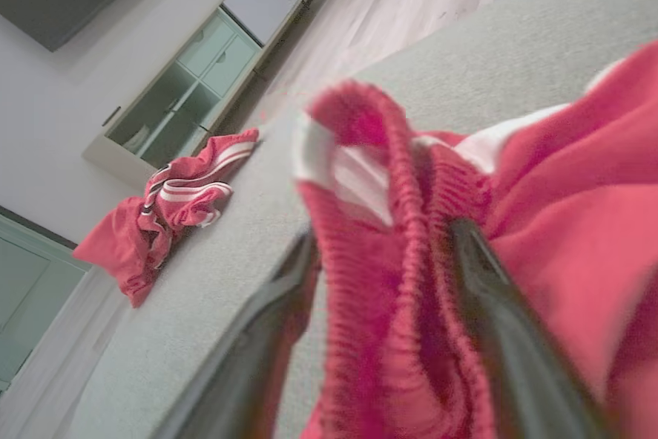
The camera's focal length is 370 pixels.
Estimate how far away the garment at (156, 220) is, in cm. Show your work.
Physical size ≈ 20.8 cm
Opposite edges: (110, 274), (233, 135)
Size in the image = sqrt((233 - 110)^2 + (274 - 135)^2) = 186 px
Distance = focal length * physical size / size in the image = 370 * 20.8 / 186 = 41.4 cm
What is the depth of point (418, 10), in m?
1.431
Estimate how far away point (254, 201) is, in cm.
34.3
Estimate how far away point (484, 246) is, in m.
0.089
